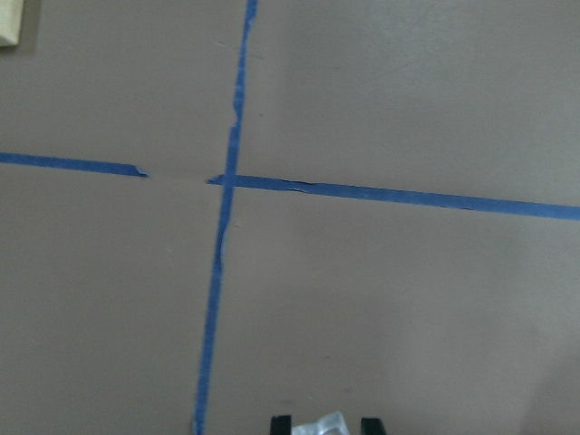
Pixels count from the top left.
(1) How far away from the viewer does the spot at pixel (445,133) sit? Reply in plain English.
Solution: It's roughly 328 millimeters from the lens.
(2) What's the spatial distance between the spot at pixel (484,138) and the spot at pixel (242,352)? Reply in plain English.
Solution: Just about 255 millimeters.
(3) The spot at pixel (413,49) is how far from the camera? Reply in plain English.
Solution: The depth is 336 millimeters.
